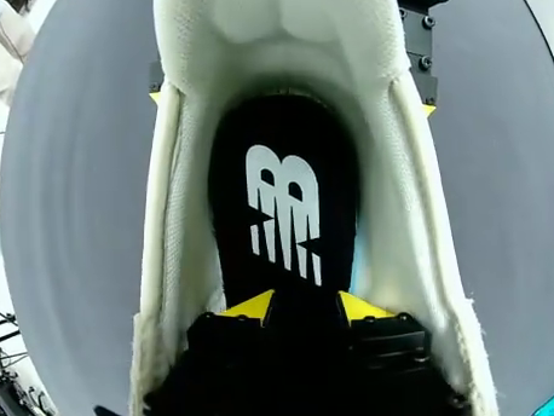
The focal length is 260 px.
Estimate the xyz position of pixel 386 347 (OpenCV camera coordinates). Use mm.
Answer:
(32, 43, 64)

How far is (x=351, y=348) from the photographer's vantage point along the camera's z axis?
0.215 feet

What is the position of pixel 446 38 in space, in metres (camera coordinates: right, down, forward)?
(0.125, -0.130, 0.128)

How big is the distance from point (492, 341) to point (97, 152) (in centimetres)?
33.1

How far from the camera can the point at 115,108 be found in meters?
0.146

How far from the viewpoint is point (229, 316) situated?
0.083 metres

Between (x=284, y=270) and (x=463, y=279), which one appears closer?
(x=284, y=270)

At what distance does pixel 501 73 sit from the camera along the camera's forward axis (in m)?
0.124

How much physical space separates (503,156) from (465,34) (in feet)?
0.351

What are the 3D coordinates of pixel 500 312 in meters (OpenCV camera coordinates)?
(0.165, 0.084, 0.125)

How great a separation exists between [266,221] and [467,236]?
129 millimetres

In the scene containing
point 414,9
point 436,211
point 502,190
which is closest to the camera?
point 436,211

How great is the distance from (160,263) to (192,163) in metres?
0.028

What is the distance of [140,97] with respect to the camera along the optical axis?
144 mm

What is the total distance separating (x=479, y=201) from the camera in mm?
128

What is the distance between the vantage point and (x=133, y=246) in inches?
5.68

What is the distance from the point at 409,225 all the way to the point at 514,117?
183 millimetres

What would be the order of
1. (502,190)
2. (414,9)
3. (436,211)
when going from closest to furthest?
(436,211) < (414,9) < (502,190)

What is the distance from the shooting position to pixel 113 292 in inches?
5.76

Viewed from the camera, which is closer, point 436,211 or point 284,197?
point 436,211

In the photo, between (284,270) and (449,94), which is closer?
(284,270)

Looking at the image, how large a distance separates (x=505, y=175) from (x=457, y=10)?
0.152 meters

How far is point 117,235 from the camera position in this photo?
14.5 centimetres
